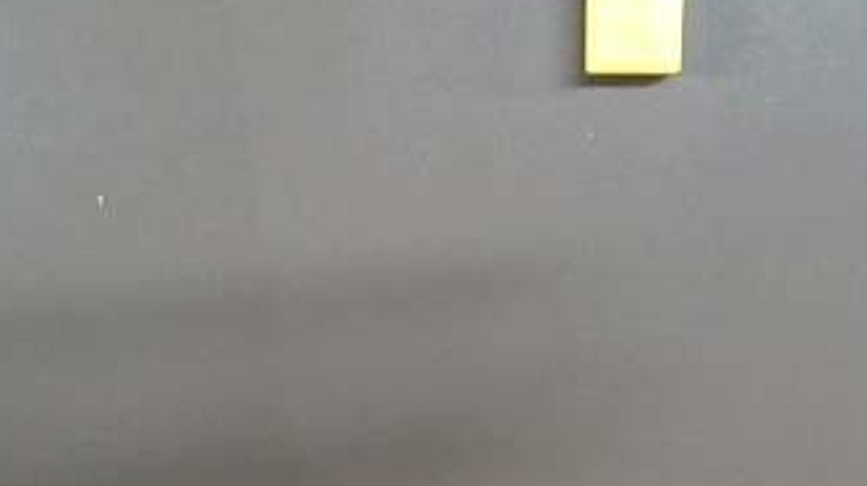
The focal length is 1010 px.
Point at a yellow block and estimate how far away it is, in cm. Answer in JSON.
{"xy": [633, 9], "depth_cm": 54.0}
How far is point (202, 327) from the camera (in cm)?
63.0
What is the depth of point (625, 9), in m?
0.540
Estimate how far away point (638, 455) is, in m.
0.635
